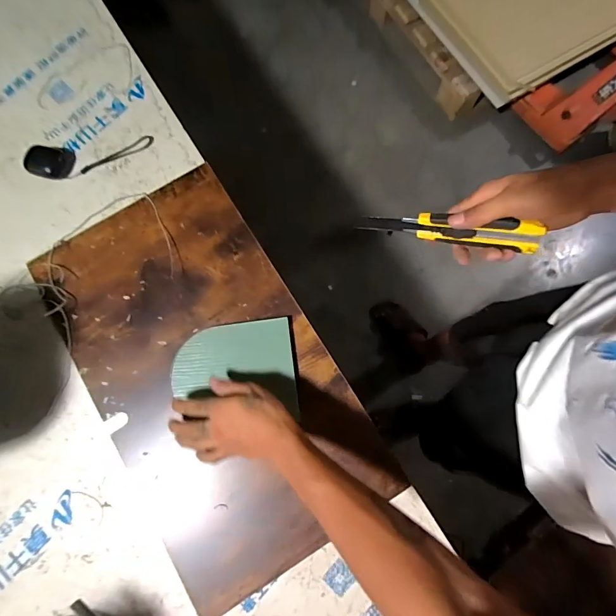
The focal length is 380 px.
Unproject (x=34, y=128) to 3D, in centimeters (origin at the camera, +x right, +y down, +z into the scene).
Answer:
(-45.2, -29.6, 63.1)

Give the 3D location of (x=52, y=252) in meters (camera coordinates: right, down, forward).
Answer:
(-0.391, -0.085, 0.586)

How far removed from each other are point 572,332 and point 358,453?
302 mm

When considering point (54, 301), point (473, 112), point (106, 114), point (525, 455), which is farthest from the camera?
point (473, 112)

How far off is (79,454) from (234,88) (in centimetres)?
163.4

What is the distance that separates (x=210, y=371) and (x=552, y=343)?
1.422 feet

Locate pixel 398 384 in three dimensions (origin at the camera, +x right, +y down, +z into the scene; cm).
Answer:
(32.0, 27.1, 134.8)

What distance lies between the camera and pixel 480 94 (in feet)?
4.99

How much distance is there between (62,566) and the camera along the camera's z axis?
0.50 m

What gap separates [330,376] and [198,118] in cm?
143.2

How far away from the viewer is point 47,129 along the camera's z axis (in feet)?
2.07

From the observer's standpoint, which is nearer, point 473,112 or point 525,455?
point 525,455

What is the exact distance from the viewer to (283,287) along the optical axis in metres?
0.58

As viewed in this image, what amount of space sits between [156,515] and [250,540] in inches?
5.20

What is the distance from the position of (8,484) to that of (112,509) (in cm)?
14.7

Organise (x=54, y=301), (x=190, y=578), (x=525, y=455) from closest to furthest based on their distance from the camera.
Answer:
(x=525, y=455)
(x=190, y=578)
(x=54, y=301)

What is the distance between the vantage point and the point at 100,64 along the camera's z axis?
0.66m

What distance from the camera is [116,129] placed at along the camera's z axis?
632 mm

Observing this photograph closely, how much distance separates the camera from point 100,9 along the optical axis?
0.67 m

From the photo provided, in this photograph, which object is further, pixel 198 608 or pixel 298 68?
pixel 298 68

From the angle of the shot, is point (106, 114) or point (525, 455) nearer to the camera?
point (525, 455)

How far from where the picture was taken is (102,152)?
622mm

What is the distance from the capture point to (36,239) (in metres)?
0.60
